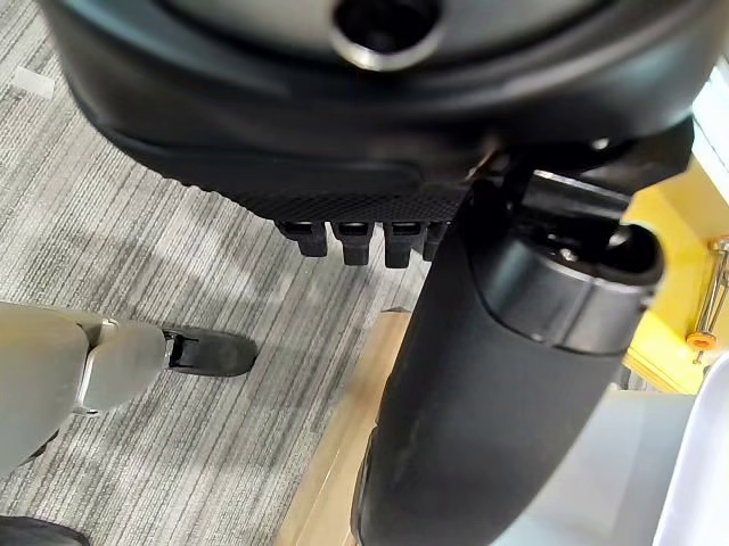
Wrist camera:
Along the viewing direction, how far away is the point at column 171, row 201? 501 millimeters
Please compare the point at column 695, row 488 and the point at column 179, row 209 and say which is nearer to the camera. the point at column 695, row 488
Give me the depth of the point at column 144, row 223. 489 millimeters
